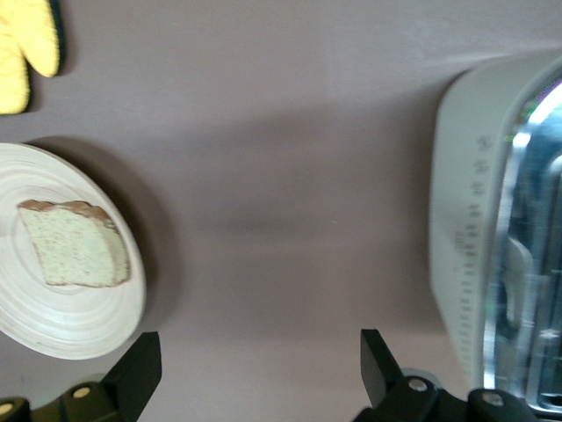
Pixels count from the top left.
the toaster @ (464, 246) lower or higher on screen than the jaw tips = higher
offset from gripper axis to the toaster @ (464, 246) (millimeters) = 124 right / 33 up
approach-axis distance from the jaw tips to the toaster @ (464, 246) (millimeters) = 49
